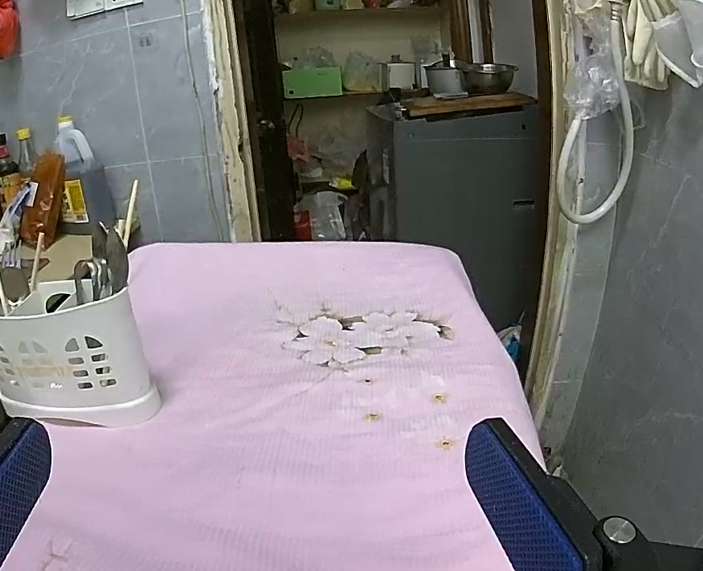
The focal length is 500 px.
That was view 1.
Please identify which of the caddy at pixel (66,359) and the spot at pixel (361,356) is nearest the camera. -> the caddy at pixel (66,359)
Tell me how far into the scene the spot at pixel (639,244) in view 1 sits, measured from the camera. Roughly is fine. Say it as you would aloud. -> eight hundred ninety-five millimetres
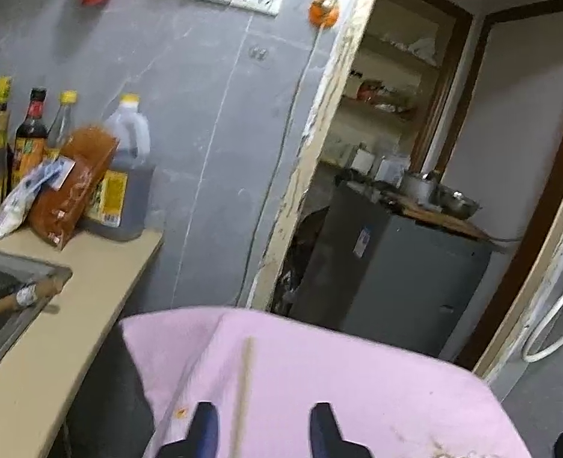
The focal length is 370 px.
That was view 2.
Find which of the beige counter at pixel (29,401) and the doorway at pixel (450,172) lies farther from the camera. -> the doorway
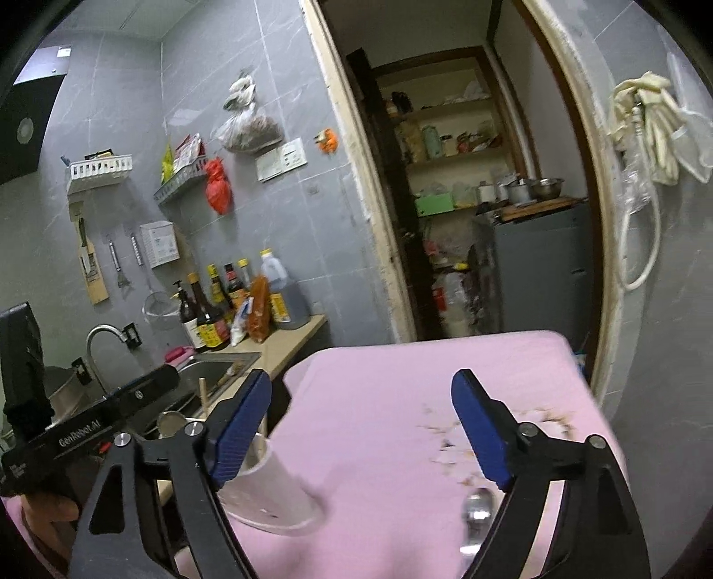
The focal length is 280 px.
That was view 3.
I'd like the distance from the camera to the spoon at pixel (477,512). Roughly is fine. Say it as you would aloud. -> one hundred ninety millimetres
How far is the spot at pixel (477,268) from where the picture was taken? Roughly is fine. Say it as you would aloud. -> one thousand five hundred seven millimetres
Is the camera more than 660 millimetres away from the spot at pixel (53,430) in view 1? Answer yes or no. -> no
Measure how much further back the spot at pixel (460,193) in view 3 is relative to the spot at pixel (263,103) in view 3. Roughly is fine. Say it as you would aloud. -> one thousand ninety-one millimetres
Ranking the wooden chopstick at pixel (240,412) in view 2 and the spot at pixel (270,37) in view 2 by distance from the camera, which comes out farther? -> the spot at pixel (270,37) in view 2
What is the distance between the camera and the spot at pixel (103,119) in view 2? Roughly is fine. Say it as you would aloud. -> six hundred twenty-seven millimetres
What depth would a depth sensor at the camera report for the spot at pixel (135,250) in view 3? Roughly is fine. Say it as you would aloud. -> seven hundred nineteen millimetres
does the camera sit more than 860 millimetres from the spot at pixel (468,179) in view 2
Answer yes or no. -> yes
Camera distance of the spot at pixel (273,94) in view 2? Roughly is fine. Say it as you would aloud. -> six hundred fifty-two millimetres
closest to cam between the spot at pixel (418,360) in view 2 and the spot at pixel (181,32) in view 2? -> the spot at pixel (418,360) in view 2
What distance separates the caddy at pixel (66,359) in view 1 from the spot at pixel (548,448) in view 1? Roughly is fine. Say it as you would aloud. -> one thousand two hundred eighty millimetres
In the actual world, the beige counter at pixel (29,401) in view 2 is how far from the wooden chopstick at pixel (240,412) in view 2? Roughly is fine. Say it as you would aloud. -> two hundred four millimetres
